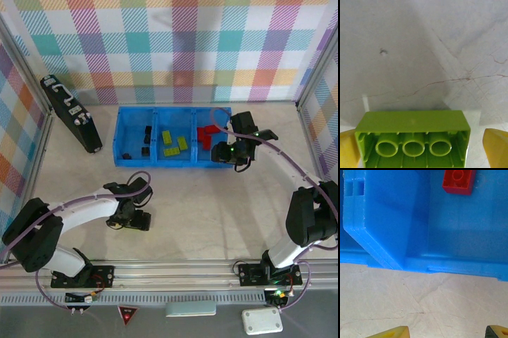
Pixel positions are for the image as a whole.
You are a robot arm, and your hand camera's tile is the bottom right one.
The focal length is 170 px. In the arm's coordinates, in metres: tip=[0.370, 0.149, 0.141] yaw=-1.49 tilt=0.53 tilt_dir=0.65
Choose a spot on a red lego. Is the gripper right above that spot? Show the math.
Red lego: pixel (458, 180)
Where the gripper would land: (477, 297)
Offset right in the image ≈ -0.016 m
Offset up in the image ≈ 0.138 m
Image right, in the arm's axes = (cos(yaw), sin(yaw)) = (cos(-1.49), sin(-1.49)) = (0.081, -0.997)
Image up, in the arm's axes = (-sin(yaw), cos(yaw)) = (0.997, 0.081)
Move = offset right × image right + offset up × image up = -0.016 × (0.081, -0.997) + 0.138 × (0.997, 0.081) = (0.136, 0.027) m
New position = tip + move = (0.370, 0.149) + (0.136, 0.027) = (0.506, 0.176) m
Length of the move = √(0.136² + 0.027²) = 0.139 m
Lined up (within 0.02 m)? 0.139 ≥ 0.02, so no
